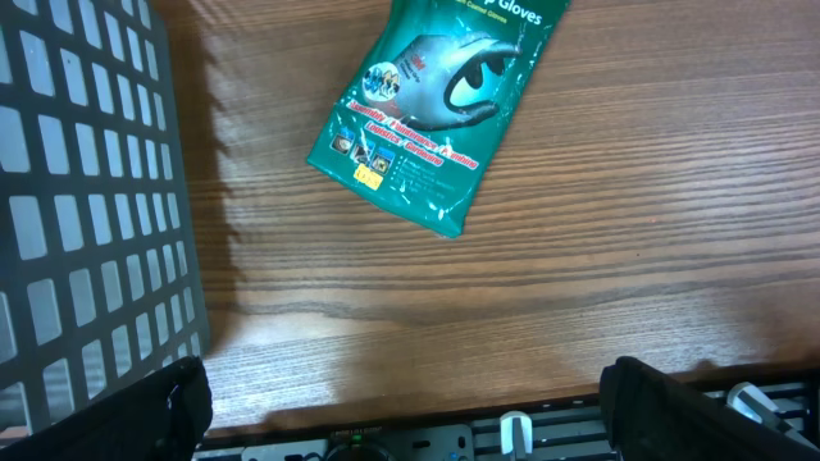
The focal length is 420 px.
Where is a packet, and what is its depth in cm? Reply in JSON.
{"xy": [414, 129], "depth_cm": 33.5}
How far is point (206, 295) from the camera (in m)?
0.36
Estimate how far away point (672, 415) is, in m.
0.07
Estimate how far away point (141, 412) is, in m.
0.07
